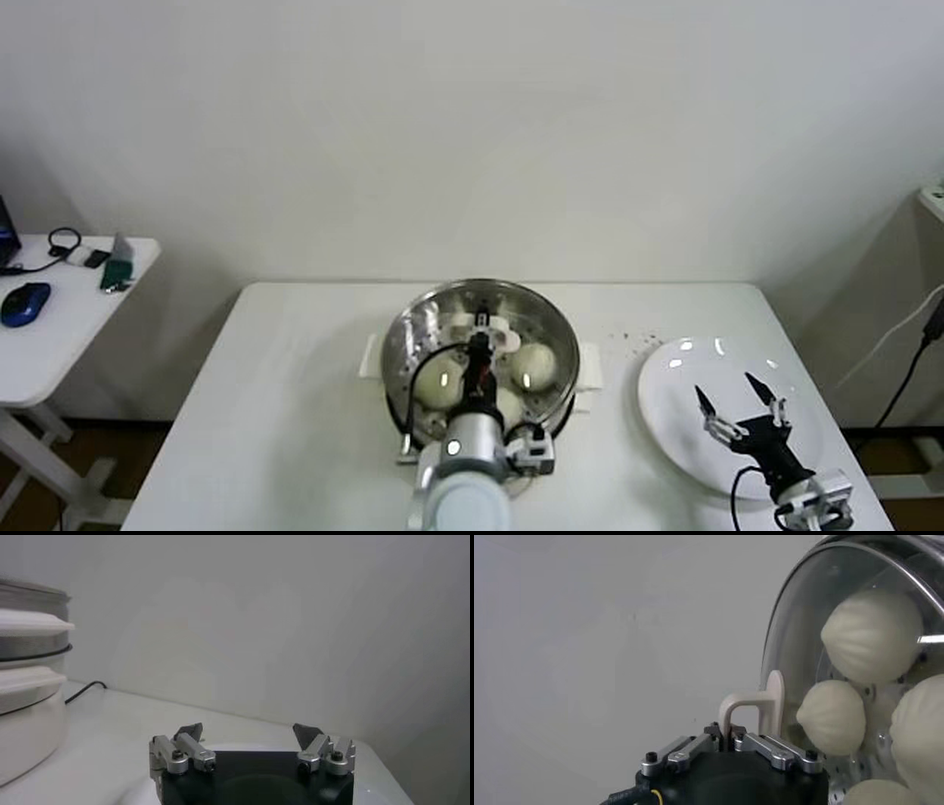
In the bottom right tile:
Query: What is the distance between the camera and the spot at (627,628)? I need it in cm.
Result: Approximately 50.9 centimetres.
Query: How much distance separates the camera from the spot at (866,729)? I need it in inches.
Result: Approximately 8.7 inches.
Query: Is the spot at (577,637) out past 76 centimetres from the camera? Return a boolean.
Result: False
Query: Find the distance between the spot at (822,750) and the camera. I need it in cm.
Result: Approximately 24.7 centimetres.
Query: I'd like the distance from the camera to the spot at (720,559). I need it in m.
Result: Approximately 0.513 metres.
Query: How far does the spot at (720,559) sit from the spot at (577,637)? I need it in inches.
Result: Approximately 13.6 inches.
